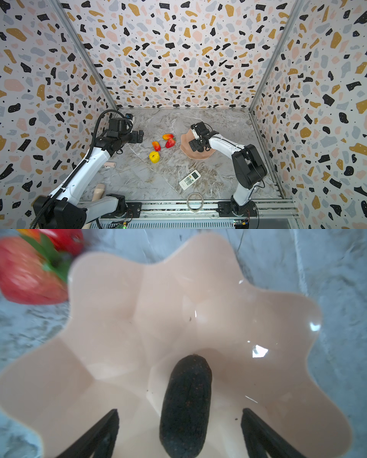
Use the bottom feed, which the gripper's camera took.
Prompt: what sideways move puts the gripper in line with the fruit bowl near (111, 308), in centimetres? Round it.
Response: Roughly 6 centimetres left.

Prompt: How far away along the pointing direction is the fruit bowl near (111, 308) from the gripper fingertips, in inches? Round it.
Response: Close to 2 inches.

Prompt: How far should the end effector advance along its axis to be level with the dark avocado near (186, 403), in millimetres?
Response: About 14 millimetres.

